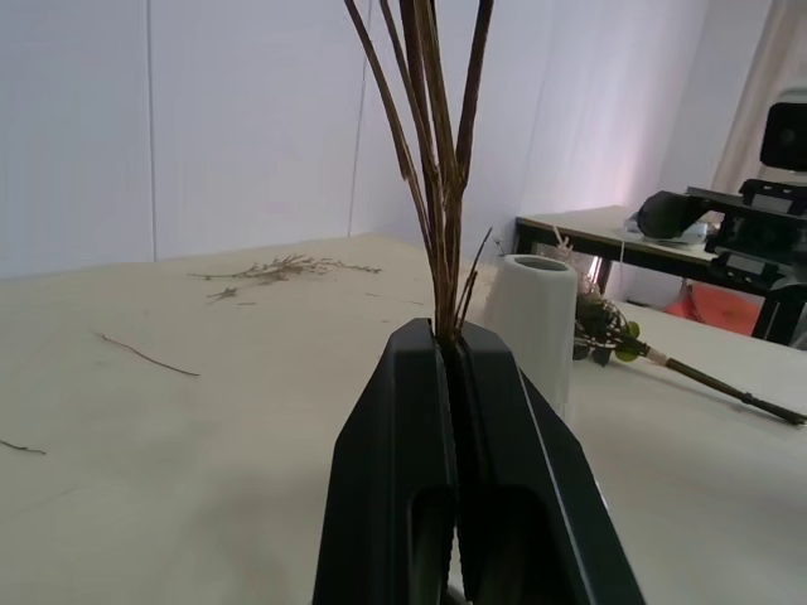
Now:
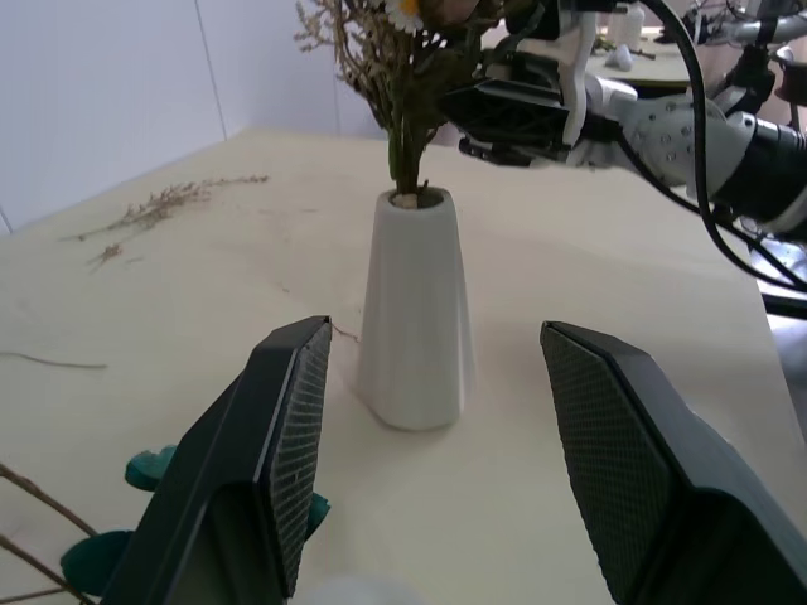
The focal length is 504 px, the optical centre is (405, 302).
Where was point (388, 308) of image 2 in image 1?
hidden
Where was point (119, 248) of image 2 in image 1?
[236, 292]
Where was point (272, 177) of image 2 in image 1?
[384, 271]
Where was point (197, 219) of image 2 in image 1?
[309, 287]
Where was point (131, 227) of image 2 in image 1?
[251, 279]
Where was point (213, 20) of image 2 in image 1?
[369, 140]
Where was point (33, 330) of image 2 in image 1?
[147, 334]
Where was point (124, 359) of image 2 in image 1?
[216, 376]
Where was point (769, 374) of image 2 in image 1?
out of view
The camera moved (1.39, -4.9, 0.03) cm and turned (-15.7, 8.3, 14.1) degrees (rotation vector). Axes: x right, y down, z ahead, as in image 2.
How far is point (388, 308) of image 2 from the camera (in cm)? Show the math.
Match in image 1: hidden, so can't triangulate
Estimated depth ≈ 26.7 cm
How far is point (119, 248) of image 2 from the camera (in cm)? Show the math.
Match in image 1: (236, 292)
Lens distortion: small
With the camera's turn undone = (236, 292) rotated by (15.7, -8.3, -14.1) degrees = (128, 202)
Parallax in y = 202 - 248 = -46 px
Pixels from centre = 202 - 302 = -100 px
Depth = (focal length * move down - pixels from centre * move ahead) / parallax = (504 * (-4.9) - (-100) * 0.03) / (-46) = (-2469.6 - (-3)) / (-46) = -2466.6 / (-46) = 53.6 cm
